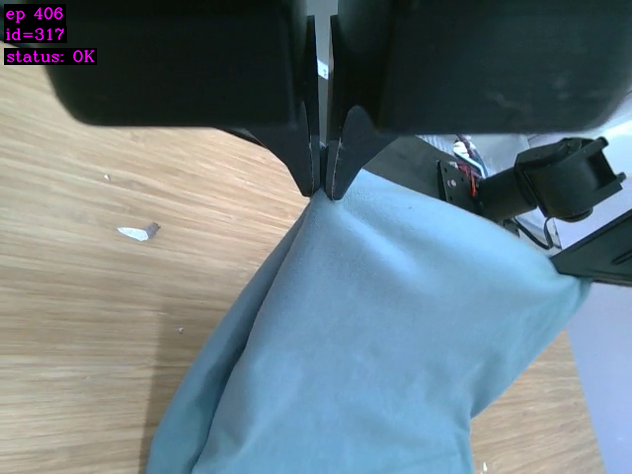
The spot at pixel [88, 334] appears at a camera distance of 190 mm.
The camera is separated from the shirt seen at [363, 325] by 212 mm.
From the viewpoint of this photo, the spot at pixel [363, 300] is 199 mm away.
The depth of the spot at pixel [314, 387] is 224 mm.
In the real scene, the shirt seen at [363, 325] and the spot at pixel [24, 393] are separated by 162 mm, point to point.
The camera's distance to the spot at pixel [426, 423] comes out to 287 mm.
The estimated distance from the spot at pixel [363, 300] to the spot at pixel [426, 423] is 150 mm.
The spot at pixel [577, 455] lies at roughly 500 mm from the camera.
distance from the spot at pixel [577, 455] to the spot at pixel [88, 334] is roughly 599 mm
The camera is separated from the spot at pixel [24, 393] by 167 mm.
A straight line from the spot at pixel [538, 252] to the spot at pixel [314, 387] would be 177 mm long.
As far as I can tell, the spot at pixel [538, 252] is 264 mm from the camera.
